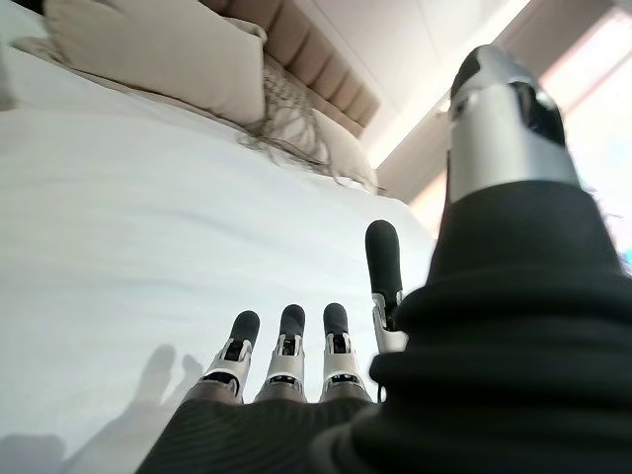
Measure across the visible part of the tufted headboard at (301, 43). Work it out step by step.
Real size: about 21.7 cm
Edges: (281, 66), (316, 28)
Apparent size = sqrt((316 - 281)^2 + (66 - 28)^2) = 52 px
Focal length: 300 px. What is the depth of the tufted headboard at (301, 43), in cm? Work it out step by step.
Distance = focal length * real size / apparent size = 300 * 21.7 / 52 = 125.2 cm
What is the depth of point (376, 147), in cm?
272.3
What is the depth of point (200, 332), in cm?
27.6
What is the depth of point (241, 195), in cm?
44.0
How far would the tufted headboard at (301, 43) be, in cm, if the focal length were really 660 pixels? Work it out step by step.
Distance = focal length * real size / apparent size = 660 * 21.7 / 52 = 275.4 cm
